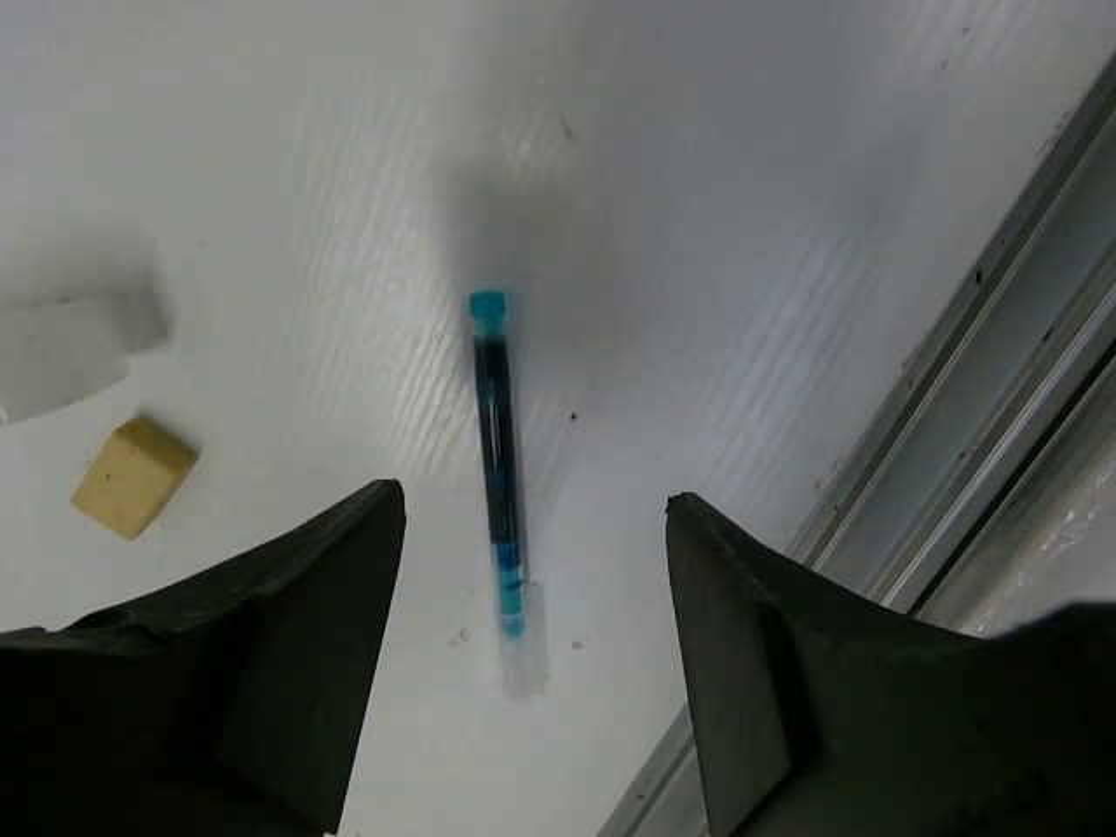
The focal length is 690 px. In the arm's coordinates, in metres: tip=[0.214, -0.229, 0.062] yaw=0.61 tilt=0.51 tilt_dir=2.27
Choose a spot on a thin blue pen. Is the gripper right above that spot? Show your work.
Thin blue pen: pixel (499, 438)
Going straight down, the gripper lands at: (547, 414)
Gap right in the image ≈ -0.013 m
Gap up in the image ≈ -0.007 m
Image right, in the arm's axes = (cos(yaw), sin(yaw)) = (cos(0.61), sin(0.61)) = (0.820, 0.573)
Image up, in the arm's axes = (-sin(yaw), cos(yaw)) = (-0.573, 0.820)
Move = gap right × image right + gap up × image up = -0.013 × (0.820, 0.573) + (-0.007) × (-0.573, 0.820) = (-0.007, -0.013) m
Target = tip + move = (0.214, -0.229) + (-0.007, -0.013) = (0.207, -0.242) m
Distance to move = √((-0.007)² + (-0.013)²) = 0.015 m
Lined up (within 0.02 m)? 0.015 < 0.02, so yes
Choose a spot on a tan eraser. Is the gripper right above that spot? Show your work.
Tan eraser: pixel (133, 473)
Going straight down, the gripper lands at: (547, 414)
Gap right in the image ≈ -0.122 m
Gap up in the image ≈ -0.017 m
Image right, in the arm's axes = (cos(yaw), sin(yaw)) = (cos(0.61), sin(0.61)) = (0.820, 0.573)
Image up, in the arm's axes = (-sin(yaw), cos(yaw)) = (-0.573, 0.820)
Move = gap right × image right + gap up × image up = -0.122 × (0.820, 0.573) + (-0.017) × (-0.573, 0.820) = (-0.090, -0.084) m
Target = tip + move = (0.214, -0.229) + (-0.090, -0.084) = (0.124, -0.313) m
Distance to move = √((-0.090)² + (-0.084)²) = 0.123 m
Lined up (within 0.02 m)? 0.123 ≥ 0.02, so no
